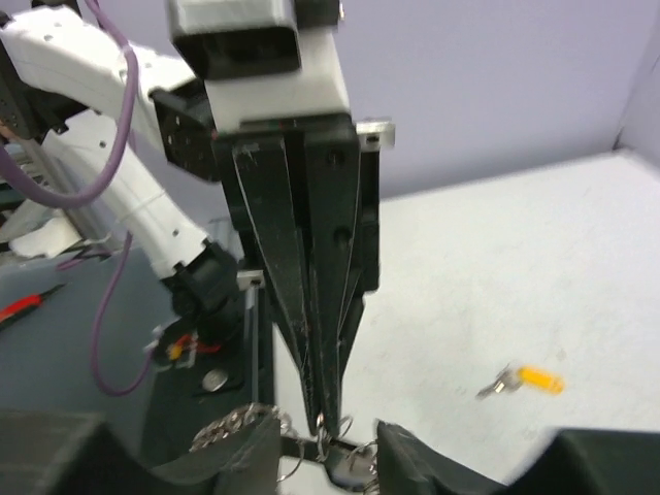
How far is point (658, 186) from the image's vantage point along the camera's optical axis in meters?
0.68

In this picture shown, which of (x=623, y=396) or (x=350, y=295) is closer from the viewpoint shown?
(x=350, y=295)

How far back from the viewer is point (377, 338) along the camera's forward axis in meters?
0.53

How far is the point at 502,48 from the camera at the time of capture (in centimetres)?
66.3

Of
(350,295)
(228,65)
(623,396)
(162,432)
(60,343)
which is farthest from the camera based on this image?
(60,343)

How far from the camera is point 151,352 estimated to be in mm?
571

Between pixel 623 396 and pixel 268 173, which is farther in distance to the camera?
pixel 623 396

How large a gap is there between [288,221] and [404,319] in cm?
41.7

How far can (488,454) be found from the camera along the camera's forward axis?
402 millimetres

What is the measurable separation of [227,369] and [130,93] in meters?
0.36

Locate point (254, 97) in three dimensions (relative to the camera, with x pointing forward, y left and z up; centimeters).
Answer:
(16.4, 3.0, 6.0)

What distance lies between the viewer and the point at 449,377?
0.47 meters

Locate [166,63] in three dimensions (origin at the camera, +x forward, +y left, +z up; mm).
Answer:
(309, 124, 140)

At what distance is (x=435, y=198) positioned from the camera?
0.75 metres

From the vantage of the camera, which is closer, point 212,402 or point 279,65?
point 279,65

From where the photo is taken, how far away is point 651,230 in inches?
23.64

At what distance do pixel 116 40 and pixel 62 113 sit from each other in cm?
12.2

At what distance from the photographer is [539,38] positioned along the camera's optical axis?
661mm

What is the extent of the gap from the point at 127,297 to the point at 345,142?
63.5cm

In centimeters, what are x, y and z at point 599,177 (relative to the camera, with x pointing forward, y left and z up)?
(71.8, -48.5, 12.2)

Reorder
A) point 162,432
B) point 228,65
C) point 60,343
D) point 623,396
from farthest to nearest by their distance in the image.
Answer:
point 60,343 > point 162,432 > point 623,396 > point 228,65

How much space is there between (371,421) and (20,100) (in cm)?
47.7

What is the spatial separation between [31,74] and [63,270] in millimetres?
513
